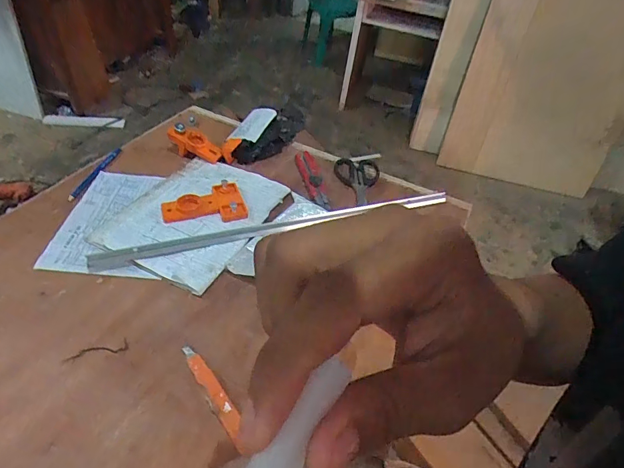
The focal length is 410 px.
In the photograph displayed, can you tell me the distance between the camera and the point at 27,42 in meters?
1.937

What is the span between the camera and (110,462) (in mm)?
369

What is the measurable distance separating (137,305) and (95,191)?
0.781 feet

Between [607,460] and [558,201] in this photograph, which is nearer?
[607,460]

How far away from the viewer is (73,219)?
0.575 m

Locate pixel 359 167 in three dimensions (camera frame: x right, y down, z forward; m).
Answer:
(0.085, -0.119, 0.725)

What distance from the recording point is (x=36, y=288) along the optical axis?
49.2cm

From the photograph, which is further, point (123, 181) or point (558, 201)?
point (558, 201)

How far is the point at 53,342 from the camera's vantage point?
44.1 centimetres

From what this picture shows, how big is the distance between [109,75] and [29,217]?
2098 millimetres

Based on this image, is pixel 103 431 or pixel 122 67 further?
pixel 122 67

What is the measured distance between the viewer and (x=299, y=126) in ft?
2.562

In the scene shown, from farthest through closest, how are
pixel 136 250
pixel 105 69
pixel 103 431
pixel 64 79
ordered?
pixel 105 69, pixel 64 79, pixel 136 250, pixel 103 431

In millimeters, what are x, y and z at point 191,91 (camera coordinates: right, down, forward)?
(-766, -905, 2590)

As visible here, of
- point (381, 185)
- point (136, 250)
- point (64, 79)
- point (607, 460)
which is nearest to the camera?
point (607, 460)

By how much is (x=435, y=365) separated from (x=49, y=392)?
41.6cm

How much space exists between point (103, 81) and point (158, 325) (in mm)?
2265

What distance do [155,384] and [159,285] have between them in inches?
4.99

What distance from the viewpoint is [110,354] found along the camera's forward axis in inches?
17.23

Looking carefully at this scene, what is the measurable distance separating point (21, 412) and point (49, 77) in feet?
7.040

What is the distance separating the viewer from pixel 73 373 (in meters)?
0.419

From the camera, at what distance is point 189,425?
1.303 ft

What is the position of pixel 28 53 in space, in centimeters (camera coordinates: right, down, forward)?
(-135.2, -86.0, 194.0)
